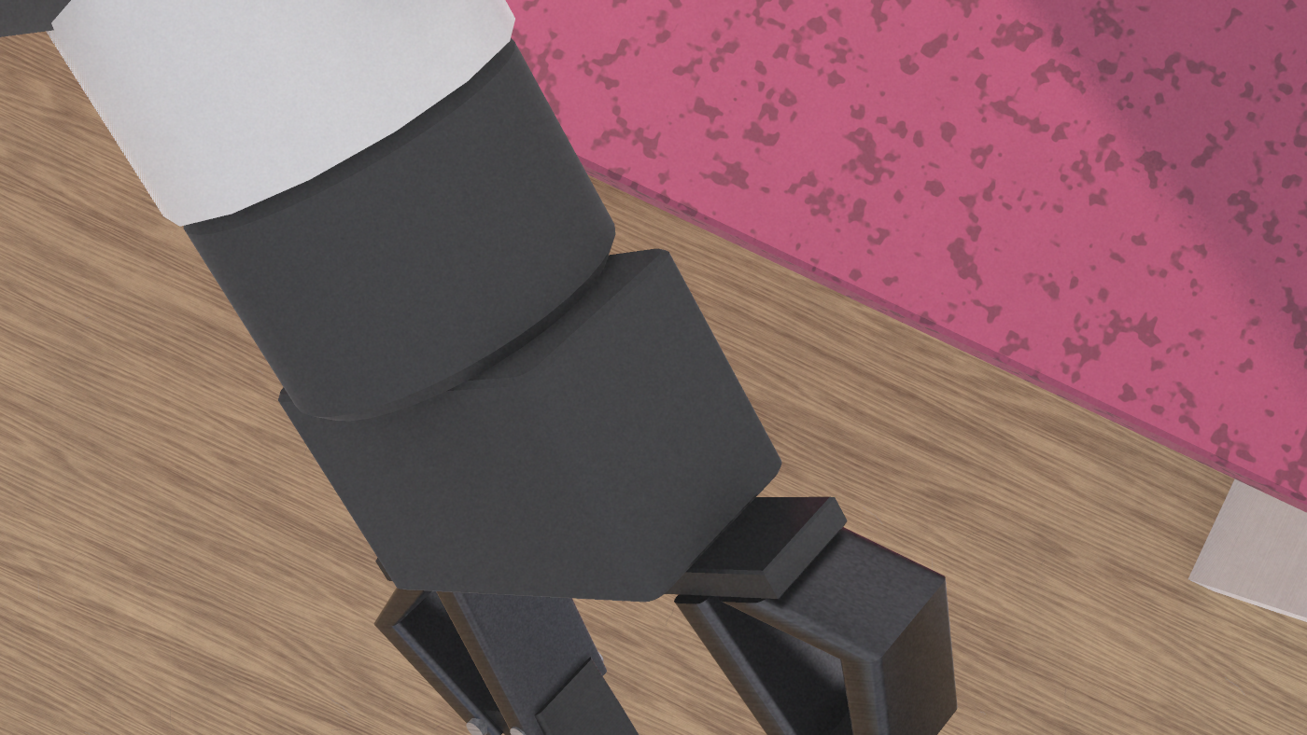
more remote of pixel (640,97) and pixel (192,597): Pixel (192,597)
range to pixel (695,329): 14.3 in
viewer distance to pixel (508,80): 13.8 in
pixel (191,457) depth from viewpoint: 60.2 in
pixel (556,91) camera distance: 27.0 in
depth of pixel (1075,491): 60.2 in
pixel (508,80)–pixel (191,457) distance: 48.2 in
